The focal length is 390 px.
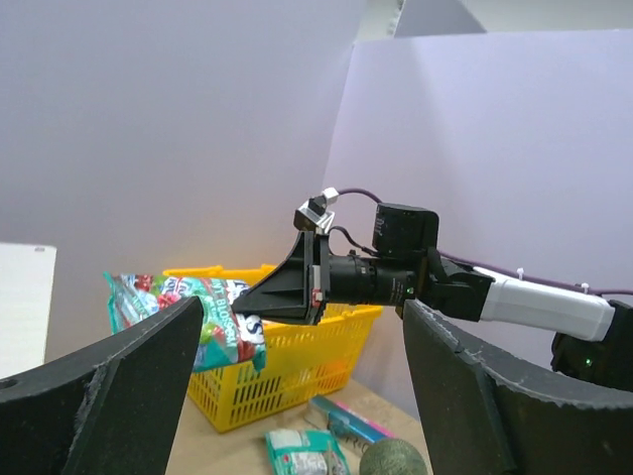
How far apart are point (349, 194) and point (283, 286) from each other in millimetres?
754

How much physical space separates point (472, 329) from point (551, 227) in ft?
0.95

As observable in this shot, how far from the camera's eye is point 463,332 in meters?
0.10

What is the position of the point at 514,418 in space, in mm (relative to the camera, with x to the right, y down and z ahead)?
(33, 30, 64)

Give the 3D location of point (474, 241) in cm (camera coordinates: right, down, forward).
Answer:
(36.8, 0.9, 90.9)

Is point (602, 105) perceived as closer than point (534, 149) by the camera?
Yes

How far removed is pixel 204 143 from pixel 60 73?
294 millimetres

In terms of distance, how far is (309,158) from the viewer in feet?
3.78

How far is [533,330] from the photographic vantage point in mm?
826

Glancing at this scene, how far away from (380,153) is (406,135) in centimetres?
8.8

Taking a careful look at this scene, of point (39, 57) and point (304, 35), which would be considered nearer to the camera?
point (39, 57)

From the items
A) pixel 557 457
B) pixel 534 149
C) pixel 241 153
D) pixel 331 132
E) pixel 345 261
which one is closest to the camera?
pixel 557 457

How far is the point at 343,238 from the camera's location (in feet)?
3.82

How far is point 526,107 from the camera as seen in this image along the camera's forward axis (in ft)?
2.73

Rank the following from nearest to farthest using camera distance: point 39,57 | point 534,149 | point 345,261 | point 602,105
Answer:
point 345,261
point 39,57
point 602,105
point 534,149

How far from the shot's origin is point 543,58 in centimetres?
81.0

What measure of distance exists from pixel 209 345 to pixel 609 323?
0.48m

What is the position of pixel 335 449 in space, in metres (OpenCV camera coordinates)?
(0.036, 0.411, 0.752)

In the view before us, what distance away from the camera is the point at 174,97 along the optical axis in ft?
2.66

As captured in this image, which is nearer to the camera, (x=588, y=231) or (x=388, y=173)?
(x=588, y=231)

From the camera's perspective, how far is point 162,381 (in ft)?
0.36

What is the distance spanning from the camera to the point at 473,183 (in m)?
0.91

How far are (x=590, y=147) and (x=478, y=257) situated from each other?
0.31 meters
